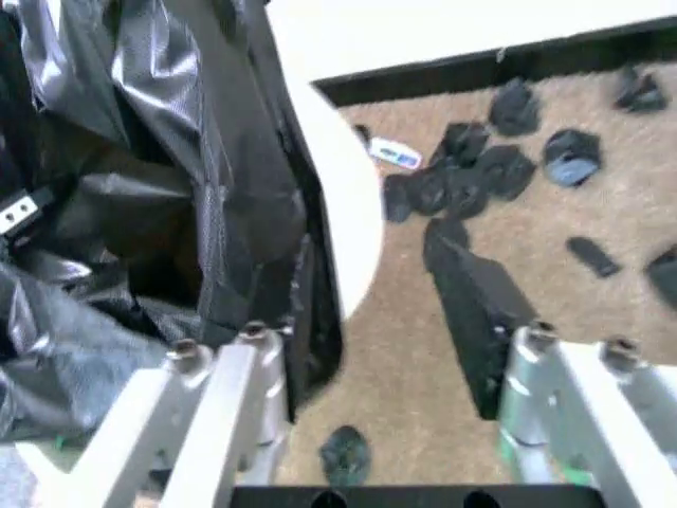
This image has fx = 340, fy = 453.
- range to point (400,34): 50.4 centimeters
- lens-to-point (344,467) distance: 43.7 centimeters
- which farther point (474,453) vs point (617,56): Point (617,56)
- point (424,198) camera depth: 51.0 centimeters
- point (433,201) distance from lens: 50.3 centimeters
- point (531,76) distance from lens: 49.2 centimeters
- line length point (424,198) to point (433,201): 1.4 centimeters
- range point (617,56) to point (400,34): 28.5 centimeters
